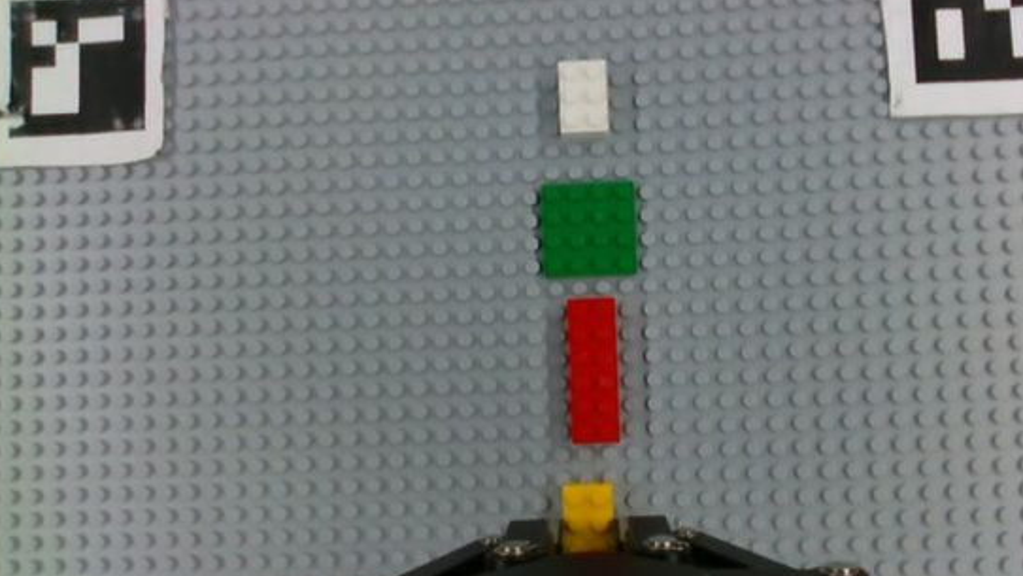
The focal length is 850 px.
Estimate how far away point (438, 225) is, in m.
0.291
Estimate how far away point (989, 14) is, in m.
0.285
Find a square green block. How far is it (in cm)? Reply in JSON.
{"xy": [589, 231], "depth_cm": 28.6}
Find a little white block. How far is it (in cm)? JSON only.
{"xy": [584, 97], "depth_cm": 28.4}
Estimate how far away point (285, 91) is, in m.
0.298
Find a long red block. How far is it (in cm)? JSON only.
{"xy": [593, 371], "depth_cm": 27.7}
